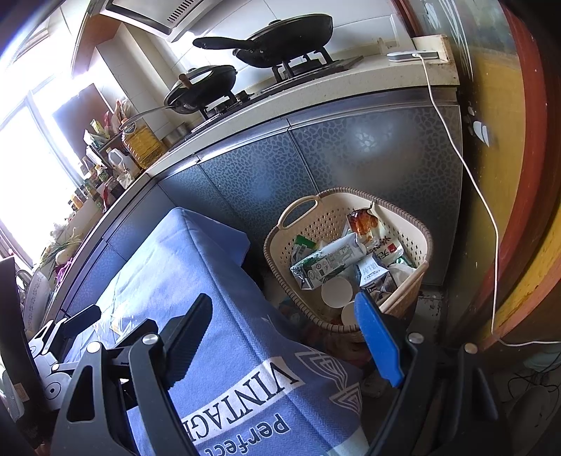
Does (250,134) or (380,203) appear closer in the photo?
(380,203)

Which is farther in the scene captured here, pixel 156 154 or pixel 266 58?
pixel 156 154

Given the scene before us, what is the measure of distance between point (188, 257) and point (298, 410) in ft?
0.844

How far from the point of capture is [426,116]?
0.271m

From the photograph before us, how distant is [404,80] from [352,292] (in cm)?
35.8

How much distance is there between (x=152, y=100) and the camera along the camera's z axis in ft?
3.145

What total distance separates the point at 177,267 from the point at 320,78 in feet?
1.410

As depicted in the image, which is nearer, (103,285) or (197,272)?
(197,272)

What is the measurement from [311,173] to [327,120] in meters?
0.149

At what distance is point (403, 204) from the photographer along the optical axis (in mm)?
443

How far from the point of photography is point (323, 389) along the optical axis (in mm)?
154

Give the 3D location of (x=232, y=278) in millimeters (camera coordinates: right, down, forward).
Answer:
(-69, 53, 290)

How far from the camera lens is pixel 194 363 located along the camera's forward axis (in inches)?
7.37

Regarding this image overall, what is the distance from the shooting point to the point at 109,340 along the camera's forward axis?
0.278 meters

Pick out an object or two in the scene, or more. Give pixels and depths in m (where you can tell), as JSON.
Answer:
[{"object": "green-and-white carton", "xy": [328, 263], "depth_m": 0.321}, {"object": "snack wrapper", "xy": [364, 222], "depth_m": 0.365}, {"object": "blue-and-white carton", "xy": [373, 272], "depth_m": 0.264}, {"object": "blue cloth", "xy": [196, 266], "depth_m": 0.281}, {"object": "white cable", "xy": [466, 168]}, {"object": "beige perforated basket", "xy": [403, 218], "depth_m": 0.310}]

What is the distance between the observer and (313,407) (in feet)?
0.421

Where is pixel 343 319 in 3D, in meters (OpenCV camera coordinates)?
(0.097, 0.127, 0.322)

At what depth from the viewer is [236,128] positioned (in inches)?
18.40
